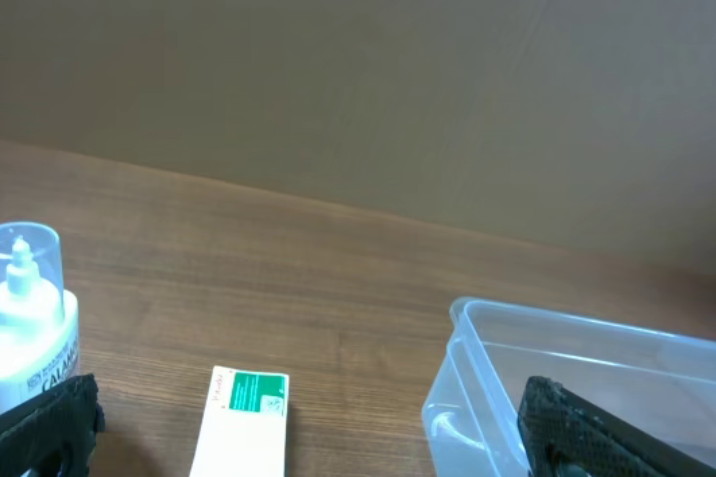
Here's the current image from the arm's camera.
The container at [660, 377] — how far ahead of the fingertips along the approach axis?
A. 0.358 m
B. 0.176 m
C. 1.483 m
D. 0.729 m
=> B
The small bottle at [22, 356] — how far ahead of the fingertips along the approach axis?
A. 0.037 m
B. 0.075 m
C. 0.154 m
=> B
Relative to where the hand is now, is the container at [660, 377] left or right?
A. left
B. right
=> B
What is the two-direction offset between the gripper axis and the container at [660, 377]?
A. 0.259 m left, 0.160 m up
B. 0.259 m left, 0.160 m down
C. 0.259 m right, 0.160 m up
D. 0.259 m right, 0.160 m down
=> D
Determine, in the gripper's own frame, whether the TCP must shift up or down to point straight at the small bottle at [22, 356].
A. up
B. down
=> B
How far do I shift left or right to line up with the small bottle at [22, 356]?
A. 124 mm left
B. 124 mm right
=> A
